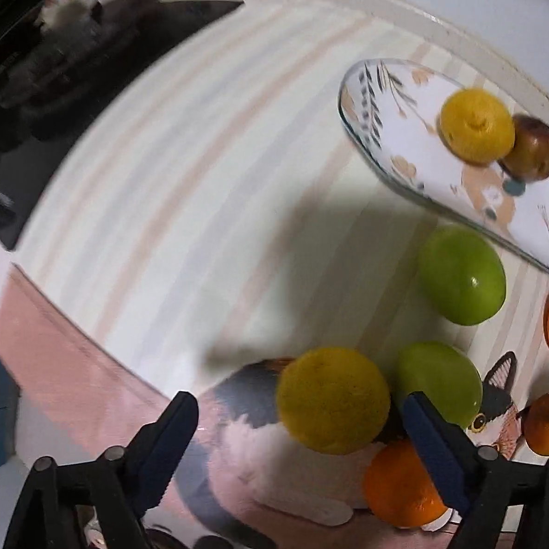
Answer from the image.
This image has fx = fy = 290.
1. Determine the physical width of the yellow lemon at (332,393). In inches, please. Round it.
About 2 in
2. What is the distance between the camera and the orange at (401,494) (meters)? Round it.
About 0.13 m
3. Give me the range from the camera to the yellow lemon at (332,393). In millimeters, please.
About 124 mm
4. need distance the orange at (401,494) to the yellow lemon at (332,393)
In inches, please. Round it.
About 3 in
